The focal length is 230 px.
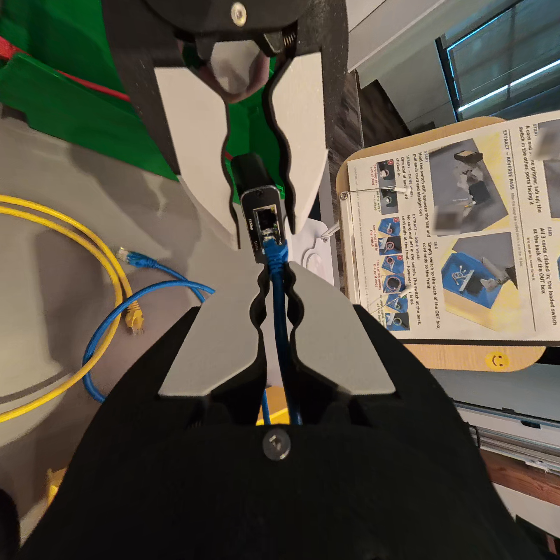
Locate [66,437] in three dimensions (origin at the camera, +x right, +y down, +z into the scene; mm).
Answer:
(-198, 147, 219)

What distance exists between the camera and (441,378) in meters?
3.734

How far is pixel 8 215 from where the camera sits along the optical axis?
205 millimetres

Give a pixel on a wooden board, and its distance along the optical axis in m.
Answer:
[454,357], 0.326 m

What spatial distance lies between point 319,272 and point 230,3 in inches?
18.21

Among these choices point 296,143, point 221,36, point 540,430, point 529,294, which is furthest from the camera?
point 540,430

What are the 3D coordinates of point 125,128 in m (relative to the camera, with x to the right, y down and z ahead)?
(-0.137, -0.135, 0.208)

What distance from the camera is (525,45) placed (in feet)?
10.249

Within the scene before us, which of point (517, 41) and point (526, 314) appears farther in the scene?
point (517, 41)

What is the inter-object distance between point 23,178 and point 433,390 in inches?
13.21

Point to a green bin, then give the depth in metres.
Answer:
(75, 100), 0.179 metres

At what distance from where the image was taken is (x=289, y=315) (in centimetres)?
10.9

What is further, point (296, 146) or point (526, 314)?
point (526, 314)

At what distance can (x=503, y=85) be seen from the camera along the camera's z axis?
12.298 ft

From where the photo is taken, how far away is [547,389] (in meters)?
3.043

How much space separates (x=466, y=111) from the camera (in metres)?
4.243

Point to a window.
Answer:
(500, 63)

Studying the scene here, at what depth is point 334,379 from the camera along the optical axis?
0.067 meters

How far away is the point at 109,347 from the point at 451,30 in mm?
4619

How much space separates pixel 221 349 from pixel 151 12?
0.124 meters
